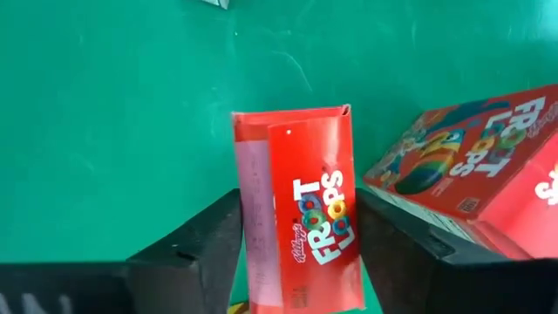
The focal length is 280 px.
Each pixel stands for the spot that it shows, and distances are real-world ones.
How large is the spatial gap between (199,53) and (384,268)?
0.191 m

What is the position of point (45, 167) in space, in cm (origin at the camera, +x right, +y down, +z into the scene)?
(-17.5, 0.8, 21.3)

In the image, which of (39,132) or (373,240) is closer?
(373,240)

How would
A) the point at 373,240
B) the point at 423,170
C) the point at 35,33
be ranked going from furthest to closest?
1. the point at 35,33
2. the point at 423,170
3. the point at 373,240

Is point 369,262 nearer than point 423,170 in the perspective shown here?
Yes

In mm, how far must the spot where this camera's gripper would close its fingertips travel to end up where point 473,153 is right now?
81

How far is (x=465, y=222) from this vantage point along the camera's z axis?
10.2 centimetres

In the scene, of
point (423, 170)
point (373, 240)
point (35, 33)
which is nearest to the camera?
point (373, 240)

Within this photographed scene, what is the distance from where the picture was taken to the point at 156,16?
8.26 inches

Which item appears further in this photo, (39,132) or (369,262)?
(39,132)

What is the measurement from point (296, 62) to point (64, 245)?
0.225m

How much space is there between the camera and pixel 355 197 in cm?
9.8

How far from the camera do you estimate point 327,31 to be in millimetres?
212

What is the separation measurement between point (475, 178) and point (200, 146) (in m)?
0.170

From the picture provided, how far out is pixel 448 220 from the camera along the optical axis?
0.364ft

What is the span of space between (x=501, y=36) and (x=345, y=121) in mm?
209

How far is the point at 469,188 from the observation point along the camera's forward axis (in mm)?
111

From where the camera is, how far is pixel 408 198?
140mm

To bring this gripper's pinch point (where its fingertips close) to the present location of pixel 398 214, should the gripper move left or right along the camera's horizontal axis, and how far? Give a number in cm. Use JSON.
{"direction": "right", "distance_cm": 2.5}

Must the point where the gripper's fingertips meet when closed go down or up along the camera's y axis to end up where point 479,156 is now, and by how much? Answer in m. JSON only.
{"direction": "up", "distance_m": 0.019}

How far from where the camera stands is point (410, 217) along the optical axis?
8.0 cm

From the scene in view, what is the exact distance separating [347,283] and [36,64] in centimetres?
25.9

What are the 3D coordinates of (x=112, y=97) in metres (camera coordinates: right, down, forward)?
(-0.123, -0.045, 0.211)

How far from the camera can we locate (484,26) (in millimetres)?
213

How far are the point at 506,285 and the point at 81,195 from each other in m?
0.251

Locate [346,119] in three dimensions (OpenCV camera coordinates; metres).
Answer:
(0.022, -0.012, 0.091)

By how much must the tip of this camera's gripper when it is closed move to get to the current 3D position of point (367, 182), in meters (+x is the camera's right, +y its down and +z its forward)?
(0.054, 0.000, 0.090)
